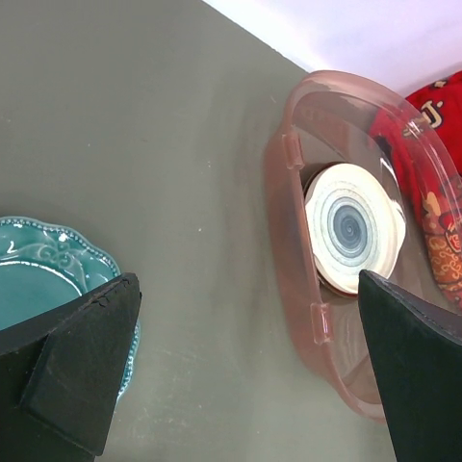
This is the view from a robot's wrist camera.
(1) Robot, how far forward along the gripper's pointing direction is the teal plate seen at (12, 269) from your fingertips? Use inches.
Solution: 3.9 inches.
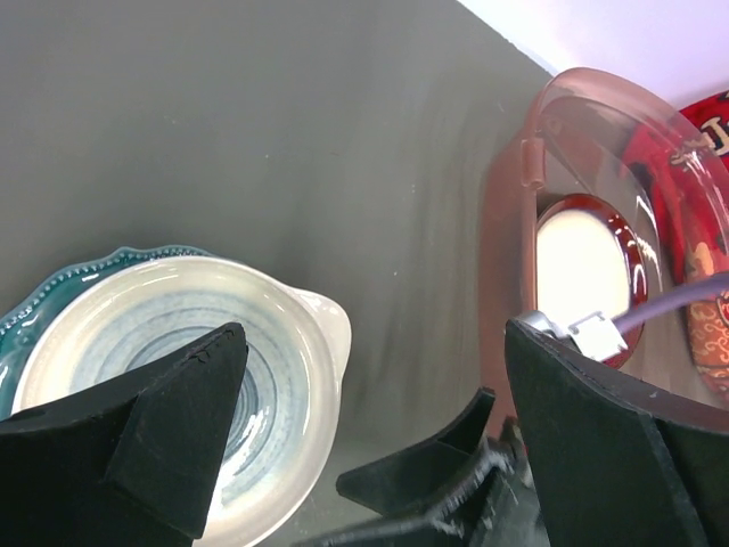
(2) Robot, how far forward along the gripper's pointing direction is the teal scalloped plate seen at (29, 319) from your fingertips? Use inches.
Solution: 2.4 inches.
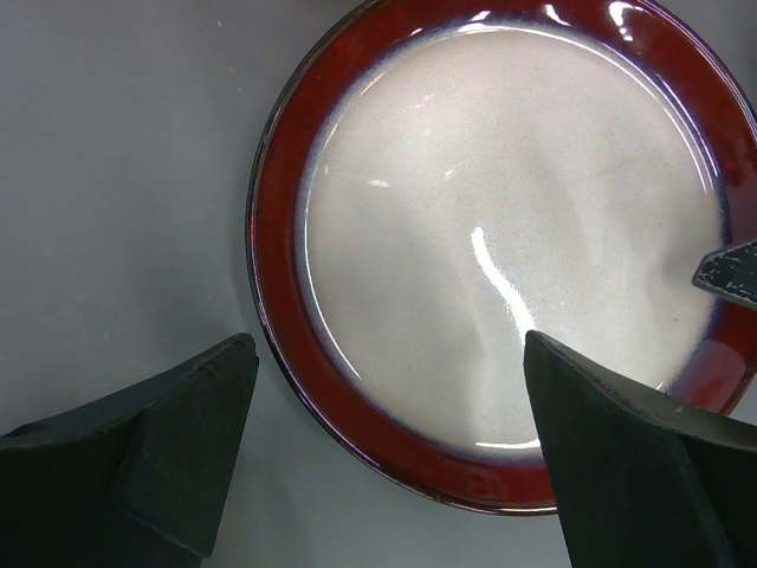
(3) Robot, how far forward along the gripper's pointing direction is the red-rimmed plate seen at (636, 30) from your fingertips? Use inches.
Solution: 4.4 inches.
